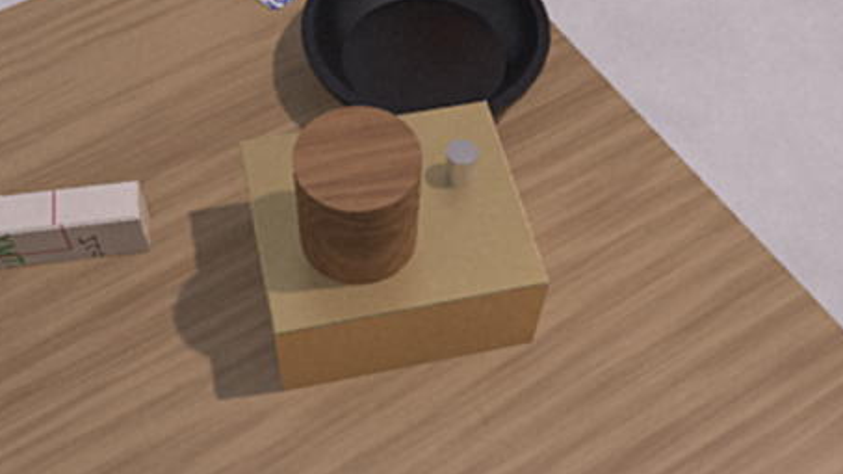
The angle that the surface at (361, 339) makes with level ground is 90°.
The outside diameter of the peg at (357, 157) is 2.9 centimeters.
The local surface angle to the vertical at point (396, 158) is 90°.
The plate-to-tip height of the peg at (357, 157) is 3.2 centimeters.
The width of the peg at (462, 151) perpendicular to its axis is 0.8 centimeters.
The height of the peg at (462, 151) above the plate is 1.0 centimeters.
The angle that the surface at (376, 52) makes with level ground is 0°.
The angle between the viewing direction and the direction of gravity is 32°.
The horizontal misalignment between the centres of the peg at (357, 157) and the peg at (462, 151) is 3.2 centimeters.
